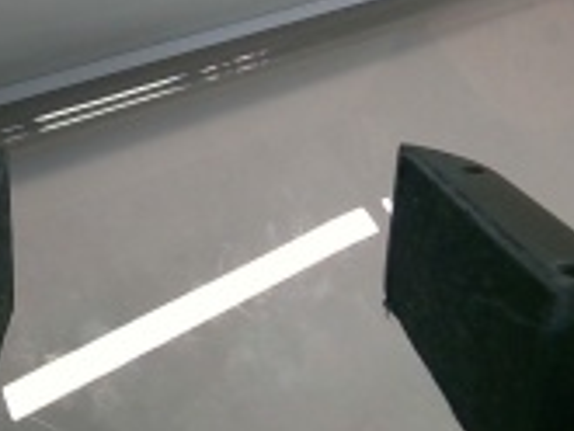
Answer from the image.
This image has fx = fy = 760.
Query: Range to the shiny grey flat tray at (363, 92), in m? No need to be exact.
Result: Around 0.19 metres.
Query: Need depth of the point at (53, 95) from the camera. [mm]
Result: Around 159 millimetres.
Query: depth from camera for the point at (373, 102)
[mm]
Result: Around 194 millimetres.
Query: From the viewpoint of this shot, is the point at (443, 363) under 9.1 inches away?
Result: Yep.
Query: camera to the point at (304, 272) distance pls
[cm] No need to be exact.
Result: Around 16 centimetres.
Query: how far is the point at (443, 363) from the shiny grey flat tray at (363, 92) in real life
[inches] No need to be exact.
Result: Around 4 inches.
